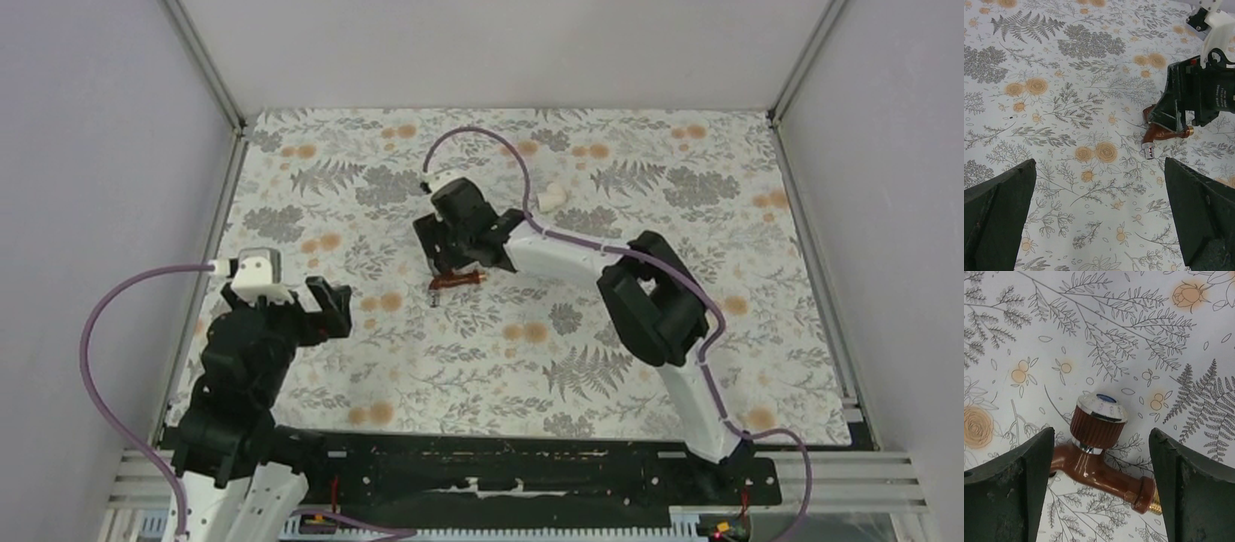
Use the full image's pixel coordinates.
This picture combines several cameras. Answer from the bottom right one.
Q: How far is it from the fingertips to the faucet @ (1099, 463)? Use a full sentence.
A: The distance separating the faucet @ (1099, 463) from the fingertips is 2.9 centimeters.
